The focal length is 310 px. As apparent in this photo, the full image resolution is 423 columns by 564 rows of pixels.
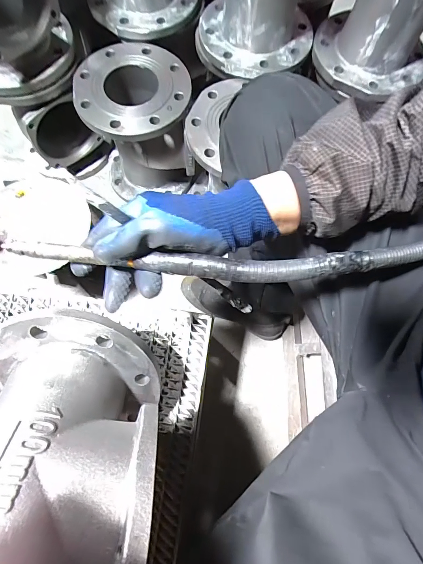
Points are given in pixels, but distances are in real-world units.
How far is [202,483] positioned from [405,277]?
59.3cm

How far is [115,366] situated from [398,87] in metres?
0.671

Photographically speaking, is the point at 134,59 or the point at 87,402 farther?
the point at 134,59

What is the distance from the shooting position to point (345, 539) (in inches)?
10.25

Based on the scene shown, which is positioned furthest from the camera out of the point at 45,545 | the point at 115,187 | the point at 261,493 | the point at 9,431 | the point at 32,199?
the point at 115,187

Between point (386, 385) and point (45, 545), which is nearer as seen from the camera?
point (45, 545)

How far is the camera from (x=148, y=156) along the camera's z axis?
0.648 m

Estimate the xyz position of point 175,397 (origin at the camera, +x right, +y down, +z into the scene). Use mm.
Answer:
(-52, 169, 458)

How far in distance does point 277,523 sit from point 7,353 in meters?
0.322

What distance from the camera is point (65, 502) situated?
0.741ft

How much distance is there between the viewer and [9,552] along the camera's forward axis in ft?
0.622

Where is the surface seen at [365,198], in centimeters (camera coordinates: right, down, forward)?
(13.6, -7.3, 27.6)

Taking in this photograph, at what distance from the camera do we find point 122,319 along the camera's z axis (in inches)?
19.02

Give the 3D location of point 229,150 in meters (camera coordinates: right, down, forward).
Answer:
(0.021, -0.151, 0.358)

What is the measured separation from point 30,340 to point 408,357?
0.385m

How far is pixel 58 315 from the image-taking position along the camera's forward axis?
0.327m

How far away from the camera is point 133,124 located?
538 mm

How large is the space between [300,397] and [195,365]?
0.280 meters

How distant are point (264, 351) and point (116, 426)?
0.432m

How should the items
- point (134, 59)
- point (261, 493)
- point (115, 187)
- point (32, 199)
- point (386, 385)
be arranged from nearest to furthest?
point (386, 385) → point (261, 493) → point (32, 199) → point (134, 59) → point (115, 187)

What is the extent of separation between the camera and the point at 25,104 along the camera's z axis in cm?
55.0

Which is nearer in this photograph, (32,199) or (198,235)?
(198,235)

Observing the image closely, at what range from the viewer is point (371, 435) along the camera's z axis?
0.313 meters
